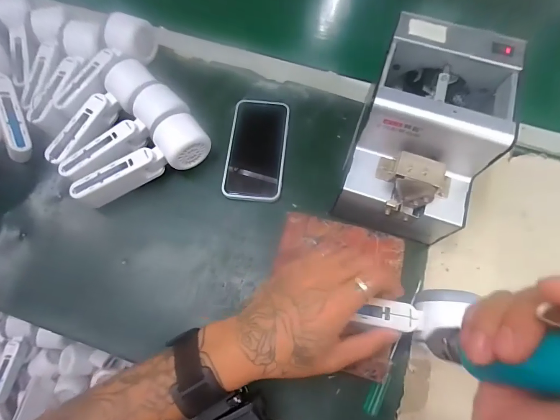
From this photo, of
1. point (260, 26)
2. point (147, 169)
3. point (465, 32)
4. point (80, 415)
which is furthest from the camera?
point (260, 26)

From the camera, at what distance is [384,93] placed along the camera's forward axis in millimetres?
295

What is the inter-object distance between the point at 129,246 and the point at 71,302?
8.3cm

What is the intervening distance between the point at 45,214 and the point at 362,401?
424mm

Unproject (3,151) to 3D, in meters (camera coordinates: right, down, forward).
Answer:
(-0.351, -0.075, 0.412)

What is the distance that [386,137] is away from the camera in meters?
0.334

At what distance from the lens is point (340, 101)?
0.459 m

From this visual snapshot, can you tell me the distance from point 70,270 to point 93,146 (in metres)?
0.147

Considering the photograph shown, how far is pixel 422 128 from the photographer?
0.964 ft

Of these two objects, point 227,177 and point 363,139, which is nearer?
point 363,139

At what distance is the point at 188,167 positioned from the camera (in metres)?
0.413

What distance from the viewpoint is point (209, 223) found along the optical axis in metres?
0.397

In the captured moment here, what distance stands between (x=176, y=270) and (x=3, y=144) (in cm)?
27.8

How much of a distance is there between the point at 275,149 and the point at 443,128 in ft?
0.659

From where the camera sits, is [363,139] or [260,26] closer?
[363,139]

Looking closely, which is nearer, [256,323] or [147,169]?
[256,323]

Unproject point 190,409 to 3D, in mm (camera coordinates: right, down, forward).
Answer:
(-70, 156, 253)

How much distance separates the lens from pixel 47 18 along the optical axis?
0.437m

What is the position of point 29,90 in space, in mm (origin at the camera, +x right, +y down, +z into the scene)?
(-318, -152, 412)

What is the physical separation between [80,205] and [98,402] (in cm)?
23.6

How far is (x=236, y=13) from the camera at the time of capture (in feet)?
4.410

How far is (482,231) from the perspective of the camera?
39.7cm

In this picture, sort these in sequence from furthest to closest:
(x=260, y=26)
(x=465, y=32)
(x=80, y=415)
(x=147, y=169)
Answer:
(x=260, y=26) → (x=147, y=169) → (x=465, y=32) → (x=80, y=415)
